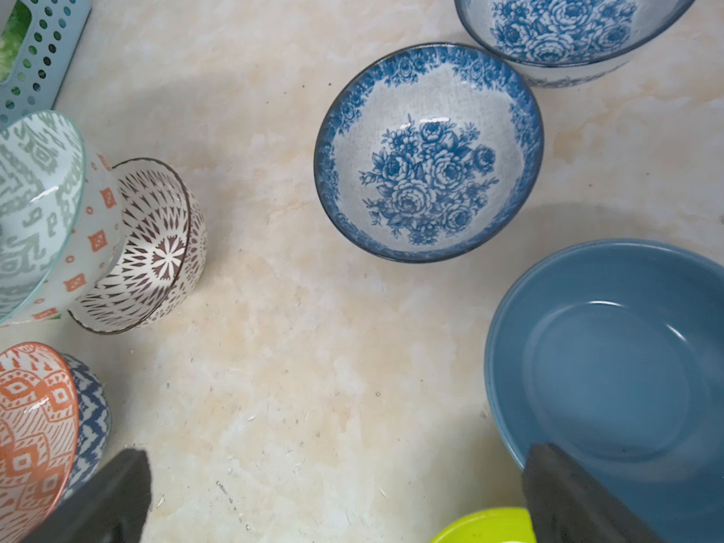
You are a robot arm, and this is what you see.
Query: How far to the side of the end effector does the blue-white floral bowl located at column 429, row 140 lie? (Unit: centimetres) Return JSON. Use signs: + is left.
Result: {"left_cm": -6.4}
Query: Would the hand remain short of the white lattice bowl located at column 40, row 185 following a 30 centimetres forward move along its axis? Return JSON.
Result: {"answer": false}
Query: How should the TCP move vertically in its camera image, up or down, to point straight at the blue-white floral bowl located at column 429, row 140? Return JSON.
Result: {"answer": "up"}
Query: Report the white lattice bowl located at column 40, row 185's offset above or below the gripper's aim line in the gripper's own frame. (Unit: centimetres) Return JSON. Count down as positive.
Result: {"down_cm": -0.2}
